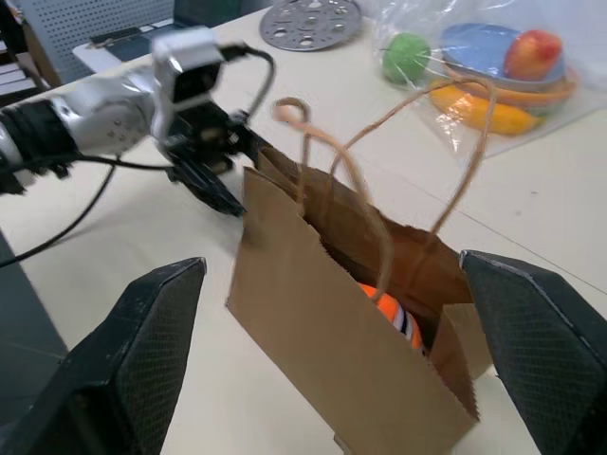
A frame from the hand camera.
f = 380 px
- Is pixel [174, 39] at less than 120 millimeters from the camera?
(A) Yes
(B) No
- B
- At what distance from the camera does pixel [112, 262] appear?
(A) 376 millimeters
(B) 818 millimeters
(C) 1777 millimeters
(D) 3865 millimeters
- A
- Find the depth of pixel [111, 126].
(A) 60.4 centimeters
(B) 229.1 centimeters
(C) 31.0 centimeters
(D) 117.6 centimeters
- C
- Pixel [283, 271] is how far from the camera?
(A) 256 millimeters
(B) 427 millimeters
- A
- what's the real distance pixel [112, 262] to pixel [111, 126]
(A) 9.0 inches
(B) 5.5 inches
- B
